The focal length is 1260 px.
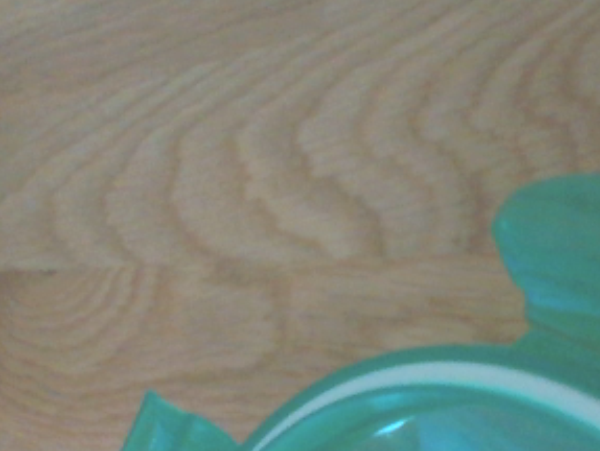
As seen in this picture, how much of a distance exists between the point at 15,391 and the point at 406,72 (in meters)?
0.181

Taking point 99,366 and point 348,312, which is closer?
point 348,312

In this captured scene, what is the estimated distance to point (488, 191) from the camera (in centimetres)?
22.2

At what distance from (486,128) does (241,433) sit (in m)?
0.091

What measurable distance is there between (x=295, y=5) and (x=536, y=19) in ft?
0.245

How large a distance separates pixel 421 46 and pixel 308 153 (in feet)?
0.123

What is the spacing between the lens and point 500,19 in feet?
0.741

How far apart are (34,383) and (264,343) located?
116 mm

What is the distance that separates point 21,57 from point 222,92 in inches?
5.02

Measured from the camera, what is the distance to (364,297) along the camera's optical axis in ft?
0.804

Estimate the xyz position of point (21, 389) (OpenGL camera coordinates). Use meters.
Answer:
(-0.081, -0.048, -0.368)

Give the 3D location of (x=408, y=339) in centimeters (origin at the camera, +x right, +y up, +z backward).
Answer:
(2.0, -2.1, -23.3)

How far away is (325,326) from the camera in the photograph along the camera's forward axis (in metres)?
0.254

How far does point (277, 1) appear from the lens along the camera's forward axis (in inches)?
11.26

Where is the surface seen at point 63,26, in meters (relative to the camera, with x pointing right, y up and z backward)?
(-0.070, 0.059, -0.380)

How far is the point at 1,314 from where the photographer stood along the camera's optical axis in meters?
0.389

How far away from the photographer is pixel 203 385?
0.288 meters

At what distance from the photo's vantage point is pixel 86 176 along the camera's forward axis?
0.353 meters

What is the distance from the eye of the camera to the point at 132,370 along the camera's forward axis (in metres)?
0.316
